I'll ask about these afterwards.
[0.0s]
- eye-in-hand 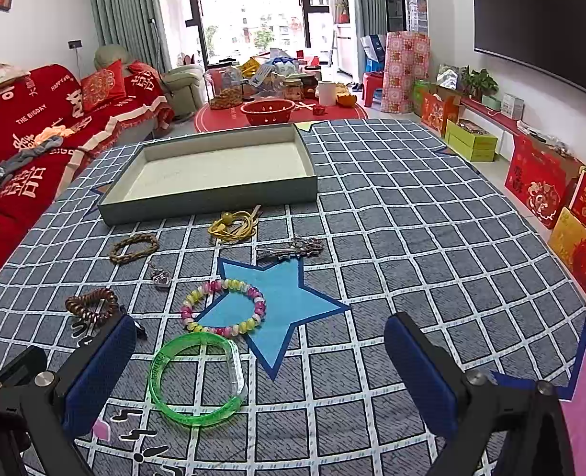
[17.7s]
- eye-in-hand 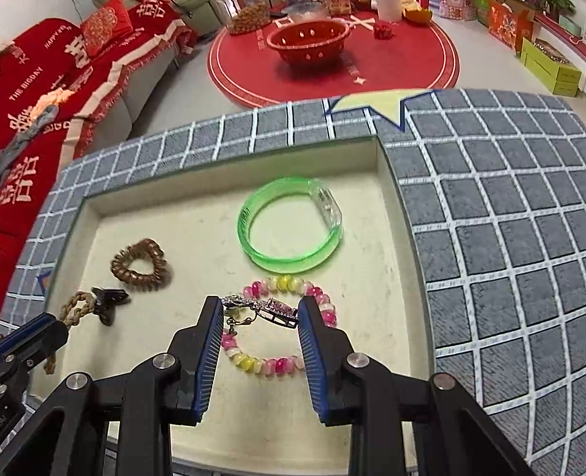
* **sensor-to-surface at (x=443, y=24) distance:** 145.5 cm
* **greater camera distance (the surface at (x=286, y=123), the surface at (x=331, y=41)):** the surface at (x=331, y=41)
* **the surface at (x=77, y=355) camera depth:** 19.0 cm
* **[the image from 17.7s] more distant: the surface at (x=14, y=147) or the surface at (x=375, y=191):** the surface at (x=14, y=147)
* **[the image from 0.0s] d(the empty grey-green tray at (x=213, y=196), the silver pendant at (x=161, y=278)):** 11.9 cm
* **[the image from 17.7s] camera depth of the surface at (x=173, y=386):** 6.9 cm
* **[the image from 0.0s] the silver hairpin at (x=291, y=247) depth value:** 29.3 cm
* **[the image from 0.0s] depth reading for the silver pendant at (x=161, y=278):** 26.6 cm
